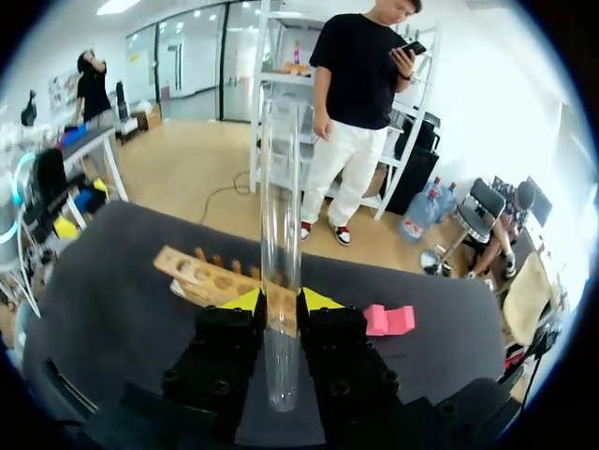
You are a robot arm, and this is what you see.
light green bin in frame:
No
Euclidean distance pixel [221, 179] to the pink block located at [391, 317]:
1.859m
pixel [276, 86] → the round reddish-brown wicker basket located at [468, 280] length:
Can't see any round reddish-brown wicker basket
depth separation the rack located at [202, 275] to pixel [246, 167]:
1.803m
